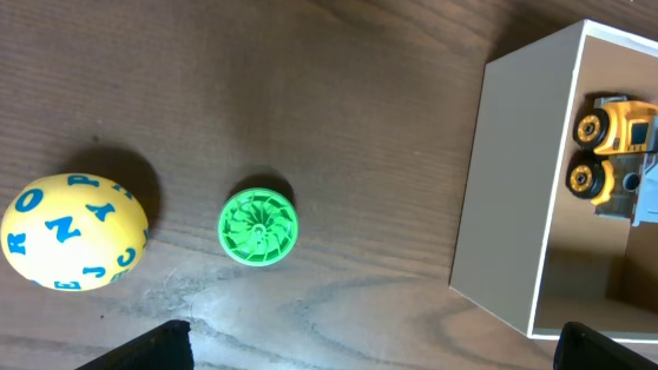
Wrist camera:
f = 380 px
Right now, the lettered ball is 17.5 cm from the gripper tips.
For alignment with the green disc, the direction of travel is left.
Along where the gripper points, the separation between its tips and the green disc is 14.7 cm.
